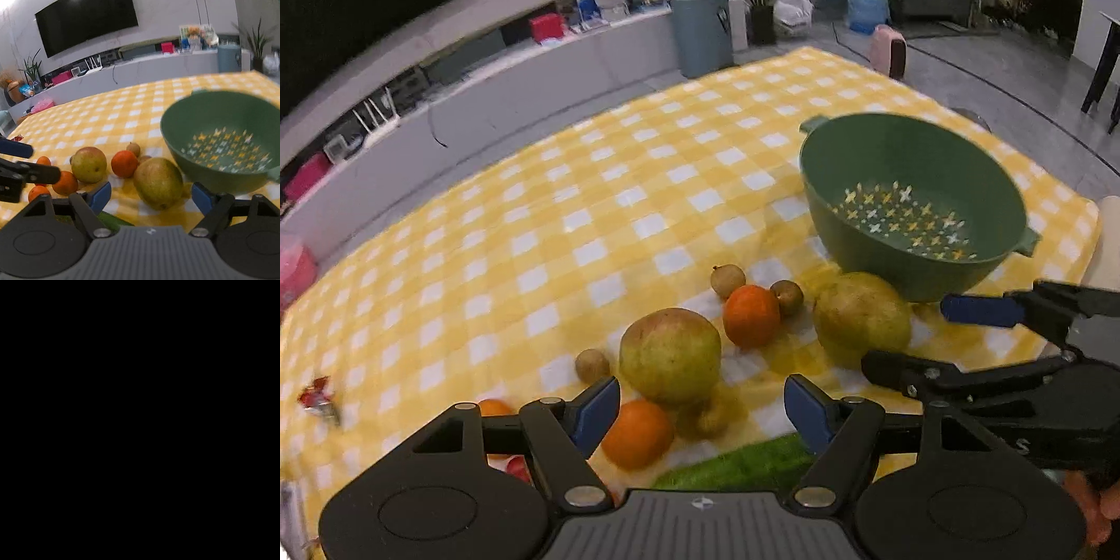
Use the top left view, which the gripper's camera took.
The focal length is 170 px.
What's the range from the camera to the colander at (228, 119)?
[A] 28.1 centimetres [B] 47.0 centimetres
A
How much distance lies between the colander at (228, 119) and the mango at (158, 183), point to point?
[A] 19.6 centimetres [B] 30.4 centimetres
A
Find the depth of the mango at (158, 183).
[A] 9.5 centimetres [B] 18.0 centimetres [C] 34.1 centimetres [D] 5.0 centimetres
B
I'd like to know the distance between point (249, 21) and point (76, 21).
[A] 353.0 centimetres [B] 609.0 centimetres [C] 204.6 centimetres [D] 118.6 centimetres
C
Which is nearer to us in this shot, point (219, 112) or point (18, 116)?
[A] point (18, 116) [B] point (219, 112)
B
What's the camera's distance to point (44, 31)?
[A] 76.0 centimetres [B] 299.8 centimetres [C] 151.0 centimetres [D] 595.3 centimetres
C
